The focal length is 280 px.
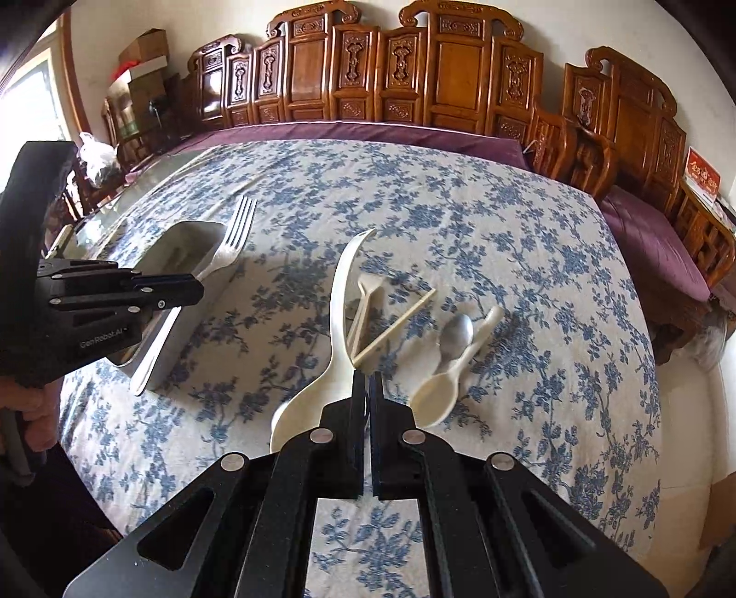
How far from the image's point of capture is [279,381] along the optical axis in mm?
237

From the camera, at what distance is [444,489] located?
5.7cm

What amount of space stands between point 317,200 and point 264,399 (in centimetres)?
31.3

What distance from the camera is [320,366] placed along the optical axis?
9.67 inches

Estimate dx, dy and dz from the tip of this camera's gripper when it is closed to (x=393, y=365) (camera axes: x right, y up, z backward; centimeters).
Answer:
(2.2, -1.1, -11.4)

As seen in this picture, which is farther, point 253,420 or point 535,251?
point 535,251

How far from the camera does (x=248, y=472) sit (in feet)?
0.212

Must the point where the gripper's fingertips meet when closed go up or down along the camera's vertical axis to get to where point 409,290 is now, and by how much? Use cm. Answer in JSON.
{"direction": "up", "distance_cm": 5.8}

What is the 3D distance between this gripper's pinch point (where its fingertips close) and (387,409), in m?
0.035

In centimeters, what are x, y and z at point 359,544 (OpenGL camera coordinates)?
(-0.5, -16.9, -15.3)

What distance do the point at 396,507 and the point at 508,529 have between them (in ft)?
0.522

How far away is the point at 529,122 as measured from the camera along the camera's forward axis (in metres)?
0.818

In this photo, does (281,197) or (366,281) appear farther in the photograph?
(281,197)

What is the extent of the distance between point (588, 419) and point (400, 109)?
1.266 meters

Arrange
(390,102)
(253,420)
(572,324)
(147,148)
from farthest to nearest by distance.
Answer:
(147,148)
(390,102)
(572,324)
(253,420)

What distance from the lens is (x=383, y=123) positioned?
1020 mm

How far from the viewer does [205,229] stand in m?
0.319

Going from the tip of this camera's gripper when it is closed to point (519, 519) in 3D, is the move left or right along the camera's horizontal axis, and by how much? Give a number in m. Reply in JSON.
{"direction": "right", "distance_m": 0.033}

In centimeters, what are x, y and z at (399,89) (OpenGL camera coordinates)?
(14.1, 94.8, -93.4)

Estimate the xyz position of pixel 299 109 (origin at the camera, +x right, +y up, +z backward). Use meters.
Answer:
(-0.333, 1.005, -1.127)

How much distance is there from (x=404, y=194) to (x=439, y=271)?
0.574ft

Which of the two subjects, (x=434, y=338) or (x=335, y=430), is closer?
(x=335, y=430)

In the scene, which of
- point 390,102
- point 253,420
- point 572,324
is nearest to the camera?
point 253,420

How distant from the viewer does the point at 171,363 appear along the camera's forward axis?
0.241 m

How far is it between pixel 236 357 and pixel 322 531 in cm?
17.6

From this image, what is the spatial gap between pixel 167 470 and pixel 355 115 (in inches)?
54.49

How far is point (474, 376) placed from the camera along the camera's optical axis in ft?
0.763
